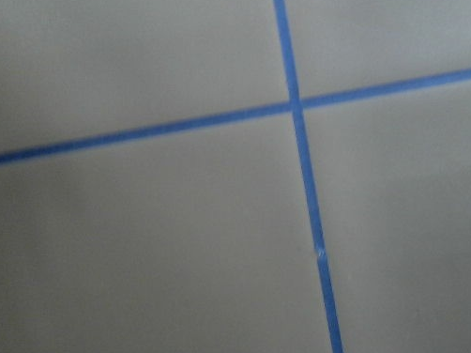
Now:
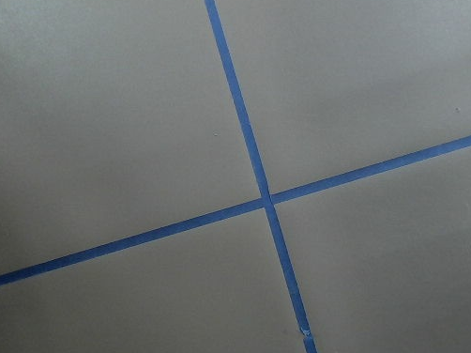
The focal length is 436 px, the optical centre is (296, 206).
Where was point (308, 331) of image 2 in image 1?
[323, 251]
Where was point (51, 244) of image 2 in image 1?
[52, 126]
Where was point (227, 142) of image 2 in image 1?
[258, 33]
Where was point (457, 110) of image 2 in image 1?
out of view
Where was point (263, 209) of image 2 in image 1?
[289, 114]
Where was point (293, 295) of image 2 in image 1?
[311, 210]
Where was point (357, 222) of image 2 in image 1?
[391, 141]
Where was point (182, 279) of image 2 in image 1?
[194, 180]
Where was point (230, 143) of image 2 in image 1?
[261, 35]
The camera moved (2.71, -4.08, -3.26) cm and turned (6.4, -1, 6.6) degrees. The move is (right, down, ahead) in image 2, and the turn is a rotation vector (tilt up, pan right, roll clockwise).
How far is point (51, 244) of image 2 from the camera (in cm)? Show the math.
In image 1: (52, 126)
Lens distortion: small
Without the rotation = (52, 126) rotated by (-6.4, 1, -6.6) degrees = (60, 203)
Shift in y = 203 − 244 = -41 px
Pixels from centre = 203 − 206 = -3 px
Depth = (focal length × move down − pixels from centre × move ahead) / shift = (436 × (-4.08) − (-3) × (-3.26)) / (-41) = (-1778.88 − 9.78) / (-41) = -1788.66 / (-41) = 43.6 cm
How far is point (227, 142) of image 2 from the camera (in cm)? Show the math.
In image 1: (258, 33)
Lens distortion: small
Without the rotation = (258, 33) rotated by (-6.4, 1, -6.6) degrees = (251, 92)
Shift in y = 92 − 142 = -50 px
Pixels from centre = 92 − 206 = -114 px
Depth = (focal length × move down − pixels from centre × move ahead) / shift = (436 × (-4.08) − (-114) × (-3.26)) / (-50) = (-1778.88 − 371.64) / (-50) = -2150.52 / (-50) = 43.0 cm
